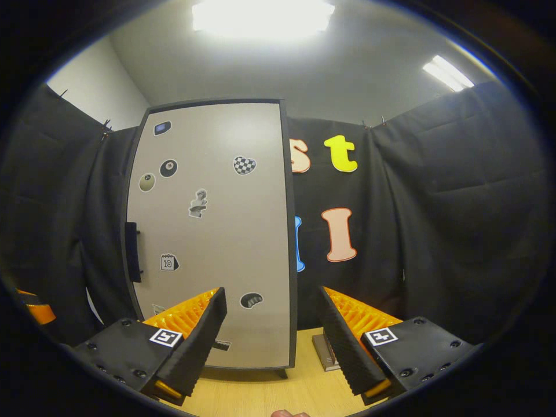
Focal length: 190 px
| range to the surface at column 116, row 238 | 25.5 inches |
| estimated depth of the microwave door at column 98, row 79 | microwave door not found |
| spatial distance the surface at column 124, row 262 to the surface at column 333, row 167 | 43.9 inches |
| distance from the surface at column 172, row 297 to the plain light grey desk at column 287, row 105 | no plain light grey desk in view |
| camera-to-cabinet door at column 212, row 231 distance | 13.5 inches |
